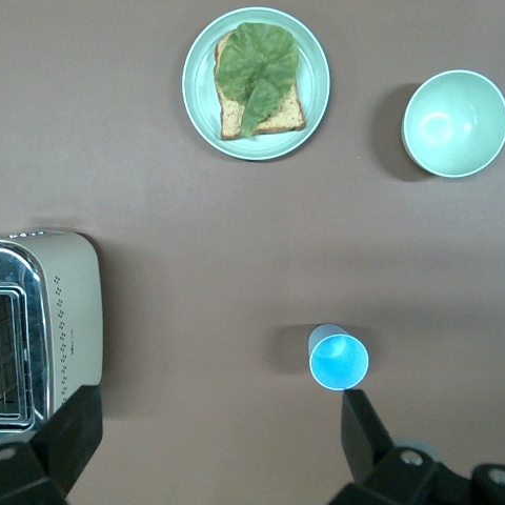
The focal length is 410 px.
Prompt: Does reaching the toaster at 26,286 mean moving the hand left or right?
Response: Left.

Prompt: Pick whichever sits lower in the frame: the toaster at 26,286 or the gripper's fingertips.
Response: The gripper's fingertips are lower in the frame.

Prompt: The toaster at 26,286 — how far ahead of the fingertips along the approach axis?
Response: The toaster at 26,286: 265 mm.

